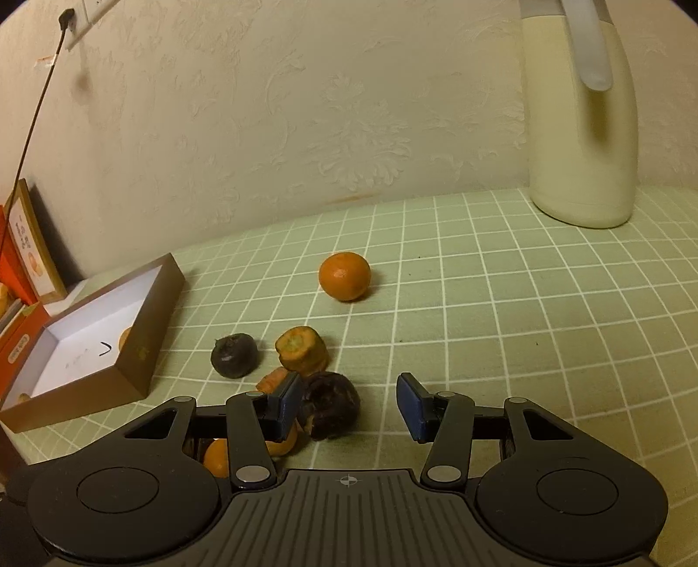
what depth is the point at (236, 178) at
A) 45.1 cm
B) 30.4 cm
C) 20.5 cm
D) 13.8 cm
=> A) 45.1 cm
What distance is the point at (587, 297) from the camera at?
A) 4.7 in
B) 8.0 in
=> B) 8.0 in
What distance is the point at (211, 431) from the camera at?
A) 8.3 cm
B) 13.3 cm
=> A) 8.3 cm
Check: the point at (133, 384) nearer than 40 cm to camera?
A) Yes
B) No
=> A) Yes
